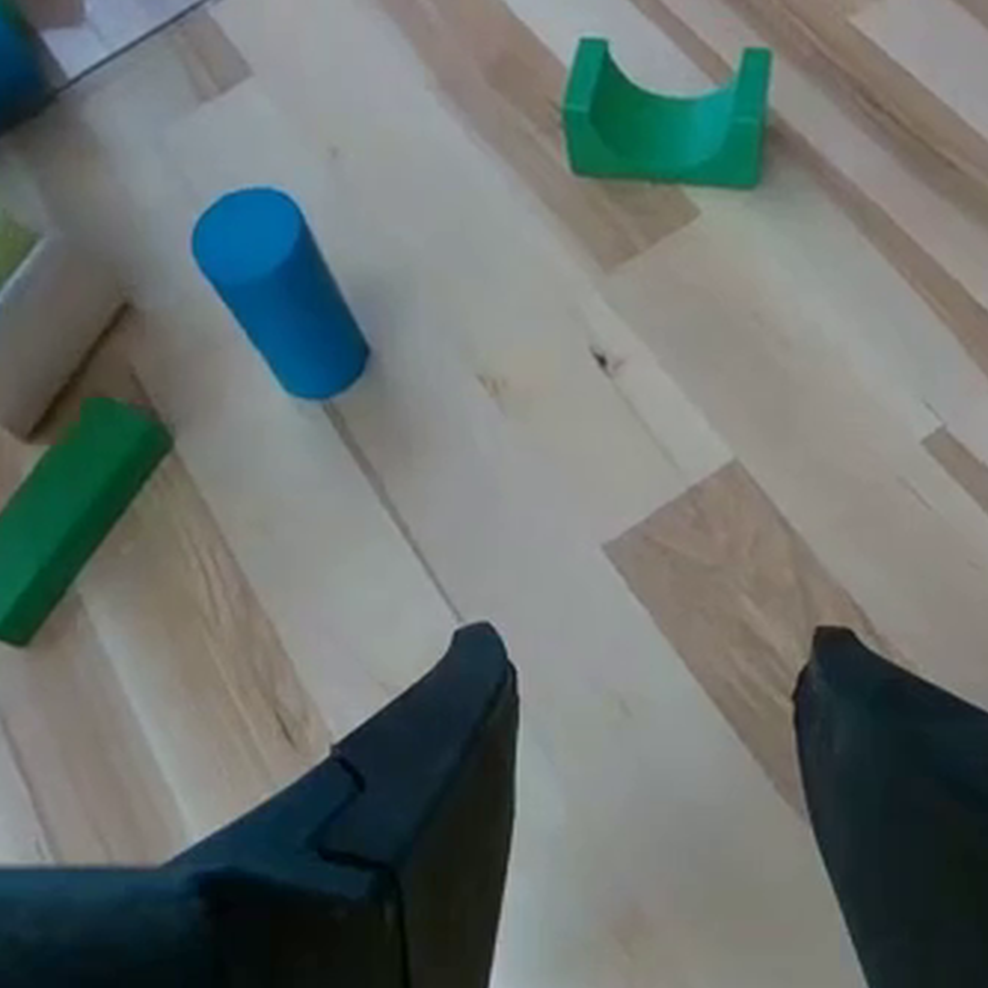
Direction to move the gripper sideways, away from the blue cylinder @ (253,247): right.
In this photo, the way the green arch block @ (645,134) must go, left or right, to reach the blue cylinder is left.
